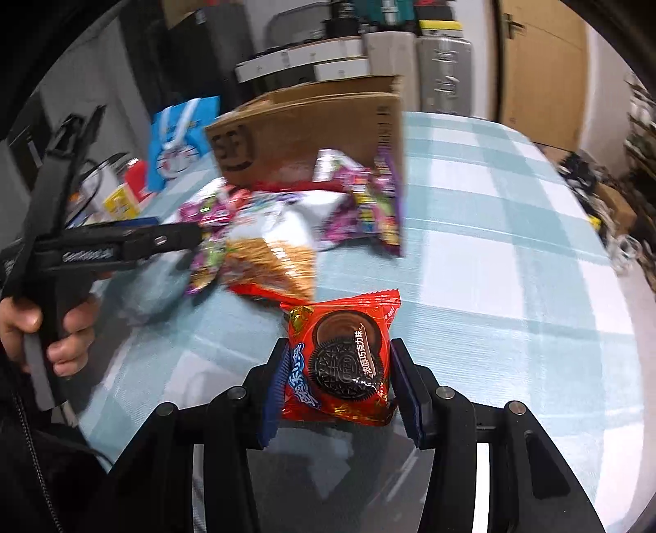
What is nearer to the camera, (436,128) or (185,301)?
(185,301)

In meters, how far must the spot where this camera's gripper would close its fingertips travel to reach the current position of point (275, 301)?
0.081

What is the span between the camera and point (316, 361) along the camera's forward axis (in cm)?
10.3

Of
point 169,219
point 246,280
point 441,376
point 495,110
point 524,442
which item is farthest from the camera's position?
point 495,110

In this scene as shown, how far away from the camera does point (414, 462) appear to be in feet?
0.347

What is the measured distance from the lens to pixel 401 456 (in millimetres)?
110

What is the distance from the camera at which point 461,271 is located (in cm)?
17.9

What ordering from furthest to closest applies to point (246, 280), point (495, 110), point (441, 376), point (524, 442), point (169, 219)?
1. point (495, 110)
2. point (169, 219)
3. point (246, 280)
4. point (441, 376)
5. point (524, 442)

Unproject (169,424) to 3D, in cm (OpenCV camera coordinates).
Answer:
(-5.3, 4.3, 5.6)

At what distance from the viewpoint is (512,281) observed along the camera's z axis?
0.164 m

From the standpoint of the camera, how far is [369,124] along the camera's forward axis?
0.597ft

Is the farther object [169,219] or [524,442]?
[169,219]

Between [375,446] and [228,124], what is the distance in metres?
0.304

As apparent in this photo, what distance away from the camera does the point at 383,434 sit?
0.393ft

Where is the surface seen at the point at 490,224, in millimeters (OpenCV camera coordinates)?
(145, -57, 206)

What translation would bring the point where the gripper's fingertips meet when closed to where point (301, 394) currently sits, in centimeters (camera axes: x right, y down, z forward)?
(-1.7, 1.1, -2.8)

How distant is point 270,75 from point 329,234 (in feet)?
7.357

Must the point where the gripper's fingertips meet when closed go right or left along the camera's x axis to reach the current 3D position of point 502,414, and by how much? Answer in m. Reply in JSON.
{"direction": "right", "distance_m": 0.054}

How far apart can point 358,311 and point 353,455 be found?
8.1 centimetres

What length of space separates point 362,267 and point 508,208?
17.9 centimetres

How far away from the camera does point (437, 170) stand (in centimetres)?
27.9

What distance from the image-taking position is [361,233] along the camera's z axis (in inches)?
7.67

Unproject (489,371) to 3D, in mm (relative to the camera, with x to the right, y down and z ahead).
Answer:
(92, 54, 129)

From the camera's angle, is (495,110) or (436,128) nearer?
(436,128)

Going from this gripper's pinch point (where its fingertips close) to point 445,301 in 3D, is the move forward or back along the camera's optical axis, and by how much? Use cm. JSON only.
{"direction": "forward", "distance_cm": 3.6}

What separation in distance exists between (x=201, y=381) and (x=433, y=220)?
23.9 centimetres
